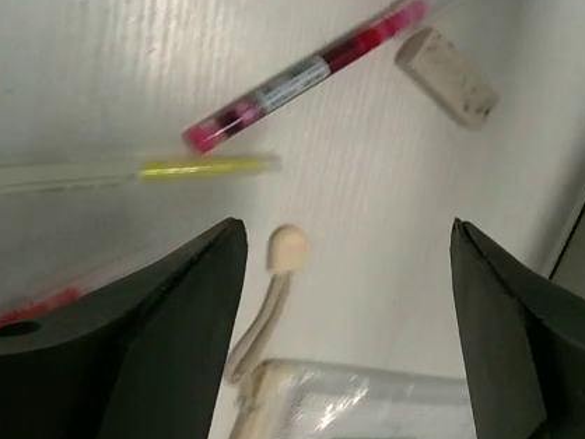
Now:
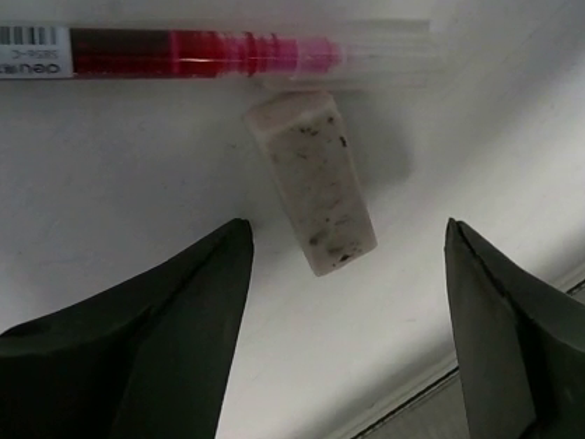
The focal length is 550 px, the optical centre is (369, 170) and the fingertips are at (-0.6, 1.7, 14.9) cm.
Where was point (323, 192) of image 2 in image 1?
[455, 77]
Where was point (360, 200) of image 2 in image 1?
[477, 73]
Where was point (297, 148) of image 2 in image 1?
[431, 59]
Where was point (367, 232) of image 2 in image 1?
[490, 90]
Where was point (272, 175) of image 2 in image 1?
[427, 80]
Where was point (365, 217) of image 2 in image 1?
[484, 82]
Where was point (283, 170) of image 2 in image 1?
[431, 74]
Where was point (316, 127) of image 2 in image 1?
[434, 44]
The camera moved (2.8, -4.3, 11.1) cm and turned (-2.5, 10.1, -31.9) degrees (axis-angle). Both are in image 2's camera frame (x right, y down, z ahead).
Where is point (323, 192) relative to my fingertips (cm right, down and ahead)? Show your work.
Same point in image 1: (455, 77)
Lens distortion: small
With the camera's turn undone = (455, 77) rotated by (2.5, -10.1, 31.9) degrees = (404, 88)
Parallax in y = 88 - 192 = -104 px
Pixels from centre = 88 - 170 = -82 px
Depth = (focal length × move down - pixels from centre × move ahead) / parallax = (550 × (-4.3) - (-82) × 11.1) / (-104) = (-2365 - (-910.2)) / (-104) = -1454.8 / (-104) = 14.0 cm
Right of the camera = (x - centre x) × depth / focal length = (323 - 369) × 14.0 / 550 = -1.2 cm
Down from the camera = (y - centre y) × depth / focal length = (192 - 170) × 14.0 / 550 = 0.6 cm
Offset = (right, down, depth) - fingertips = (-1.2, 0.6, 14.0) - (-0.6, 1.7, 14.9) = (-0.6, -1.1, -0.9) cm
Between the fingers? maybe
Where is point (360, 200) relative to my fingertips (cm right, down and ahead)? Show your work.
Same point in image 1: (477, 73)
Lens distortion: small
With the camera's turn undone = (477, 73) rotated by (2.5, -10.1, 31.9) degrees = (424, 97)
Parallax in y = 97 - 200 = -103 px
Pixels from centre = 97 - 170 = -73 px
Depth = (focal length × move down - pixels from centre × move ahead) / parallax = (550 × (-4.3) - (-73) × 11.1) / (-103) = (-2365 - (-810.3)) / (-103) = -1554.7 / (-103) = 15.1 cm
Right of the camera = (x - centre x) × depth / focal length = (360 - 369) × 15.1 / 550 = -0.2 cm
Down from the camera = (y - centre y) × depth / focal length = (200 - 170) × 15.1 / 550 = 0.8 cm
Offset = (right, down, depth) - fingertips = (-0.2, 0.8, 15.1) - (-0.6, 1.7, 14.9) = (0.4, -0.9, 0.2) cm
Between the fingers? maybe
